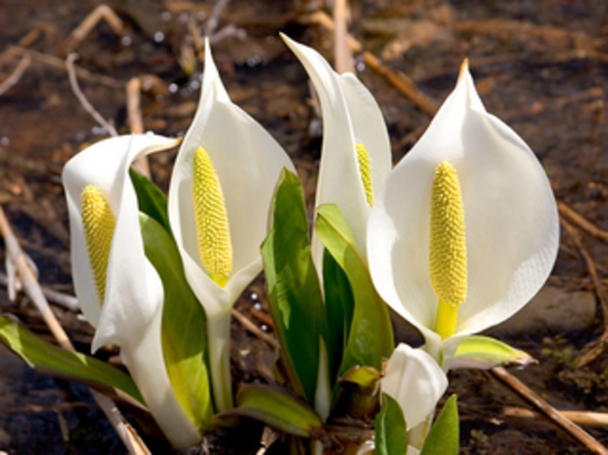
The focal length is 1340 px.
(1) Width of the flower cluster located at x=326, y=281 please. Measure in millimeters.
Solution: Maybe 195 mm.
(2) The flower cluster located at x=326, y=281 is how far from the camera in millimeters?
Solution: Roughly 566 mm from the viewpoint.
(3) Measure the white spathe located at x=243, y=206 for me, longest side. Measure in millimeters.
Solution: Probably 154 mm.
(4) If you measured the green leaf located at x=293, y=286 with a tape, what would you get along its longest side in millimeters?
Solution: Estimated 96 mm.
